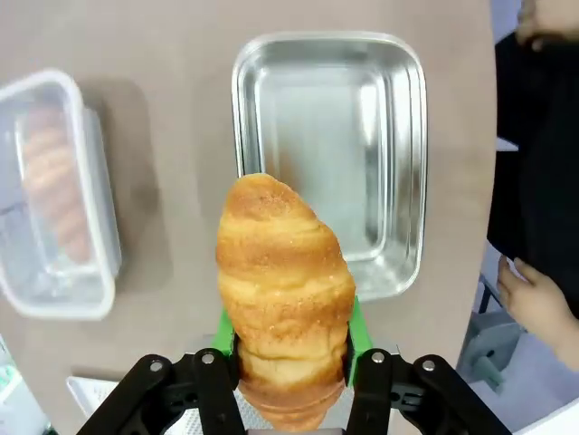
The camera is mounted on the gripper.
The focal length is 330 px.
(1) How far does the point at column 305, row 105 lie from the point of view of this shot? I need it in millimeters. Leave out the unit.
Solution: 248
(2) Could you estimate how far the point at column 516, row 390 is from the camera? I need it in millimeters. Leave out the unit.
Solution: 1579
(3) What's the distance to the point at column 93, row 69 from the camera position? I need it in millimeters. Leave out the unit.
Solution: 223
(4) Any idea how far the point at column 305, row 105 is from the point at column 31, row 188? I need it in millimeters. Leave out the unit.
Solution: 234
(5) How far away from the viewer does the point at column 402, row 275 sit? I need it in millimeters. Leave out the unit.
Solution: 243
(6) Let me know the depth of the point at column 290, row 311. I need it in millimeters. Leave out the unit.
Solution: 104
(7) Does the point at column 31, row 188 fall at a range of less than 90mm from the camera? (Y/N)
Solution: N
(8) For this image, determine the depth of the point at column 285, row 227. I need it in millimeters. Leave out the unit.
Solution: 107
